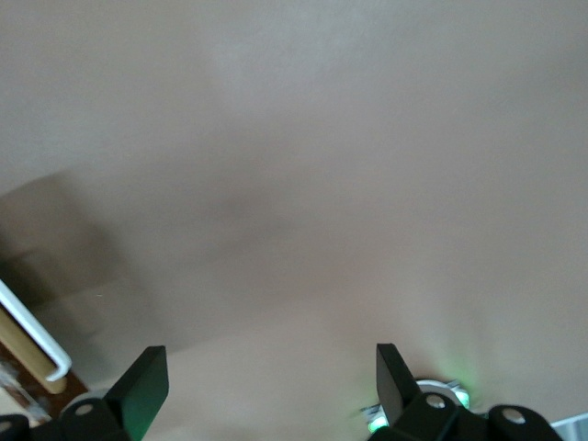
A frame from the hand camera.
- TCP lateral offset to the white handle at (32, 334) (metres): 0.315 to the left
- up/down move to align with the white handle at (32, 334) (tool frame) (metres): 0.112 down
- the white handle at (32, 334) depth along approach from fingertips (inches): 10.5
